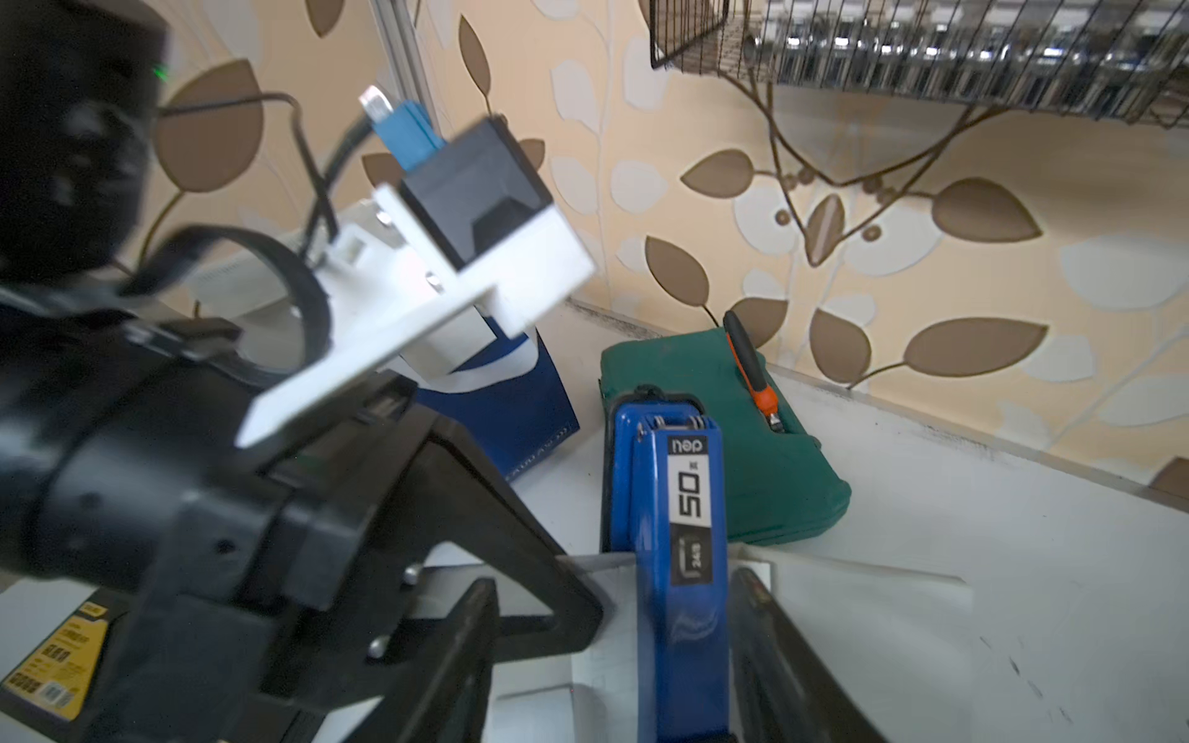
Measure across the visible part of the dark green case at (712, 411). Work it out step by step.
Actual span ≈ 25.7 cm
Edge pixels: (645, 340), (823, 530)
Span in the image = √((823 - 645)² + (530 - 340)²) = 260 px
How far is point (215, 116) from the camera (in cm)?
46.2
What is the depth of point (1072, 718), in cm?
28.5
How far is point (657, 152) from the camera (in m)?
0.496
